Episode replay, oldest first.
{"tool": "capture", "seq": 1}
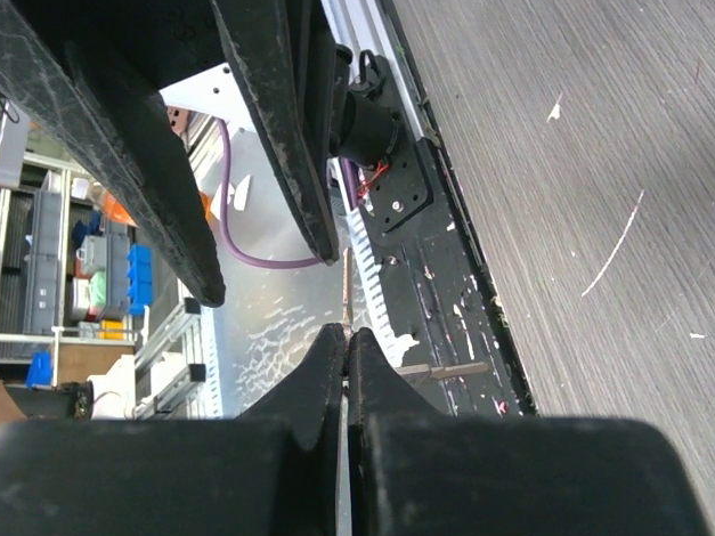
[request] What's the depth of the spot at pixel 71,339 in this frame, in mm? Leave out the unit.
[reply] 3276
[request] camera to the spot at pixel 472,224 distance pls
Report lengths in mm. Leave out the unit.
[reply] 424
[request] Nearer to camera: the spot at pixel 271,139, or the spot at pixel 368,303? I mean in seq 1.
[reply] spot at pixel 271,139
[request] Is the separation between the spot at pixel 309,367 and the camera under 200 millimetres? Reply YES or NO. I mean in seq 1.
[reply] YES
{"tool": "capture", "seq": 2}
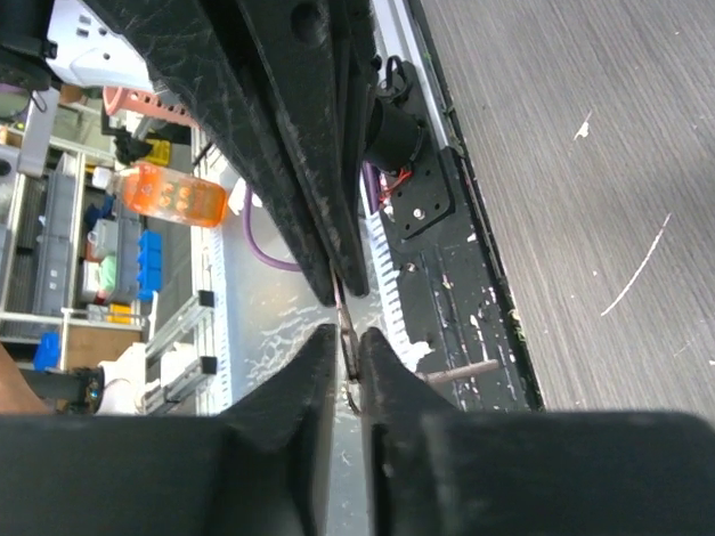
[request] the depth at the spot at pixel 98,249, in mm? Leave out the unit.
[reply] 3609
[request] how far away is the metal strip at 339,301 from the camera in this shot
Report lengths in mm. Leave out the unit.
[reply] 149
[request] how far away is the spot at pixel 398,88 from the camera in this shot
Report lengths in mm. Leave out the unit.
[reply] 541
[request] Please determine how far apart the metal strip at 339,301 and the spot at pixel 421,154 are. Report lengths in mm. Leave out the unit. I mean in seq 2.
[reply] 375
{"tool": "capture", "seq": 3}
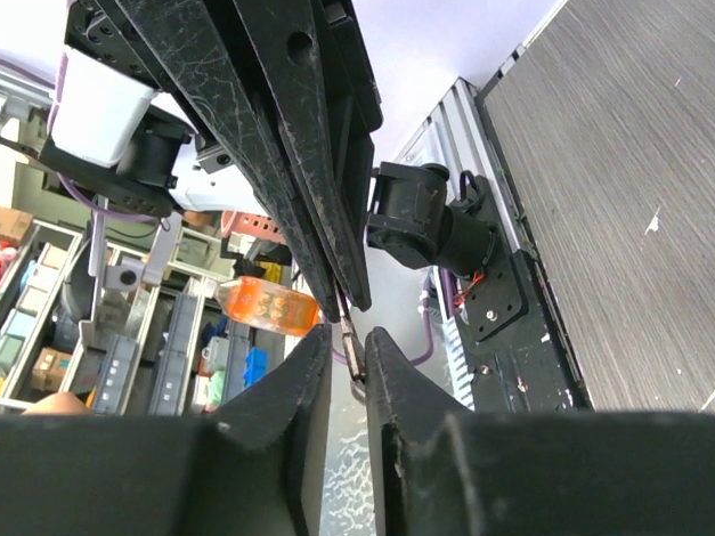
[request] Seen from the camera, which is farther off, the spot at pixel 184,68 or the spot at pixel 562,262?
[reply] spot at pixel 562,262
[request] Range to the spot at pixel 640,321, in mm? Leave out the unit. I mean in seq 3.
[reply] 355
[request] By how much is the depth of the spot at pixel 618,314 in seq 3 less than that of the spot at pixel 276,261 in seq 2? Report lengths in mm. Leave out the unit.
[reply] 309
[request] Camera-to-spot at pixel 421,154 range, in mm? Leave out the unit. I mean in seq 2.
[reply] 496
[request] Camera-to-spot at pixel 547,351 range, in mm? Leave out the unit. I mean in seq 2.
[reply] 370
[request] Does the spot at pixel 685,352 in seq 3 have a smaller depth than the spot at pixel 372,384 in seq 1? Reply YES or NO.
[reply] NO
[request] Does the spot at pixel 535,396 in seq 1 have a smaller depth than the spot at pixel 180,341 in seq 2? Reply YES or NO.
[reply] YES
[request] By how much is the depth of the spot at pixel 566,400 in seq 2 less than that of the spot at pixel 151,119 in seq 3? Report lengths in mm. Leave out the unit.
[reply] 109
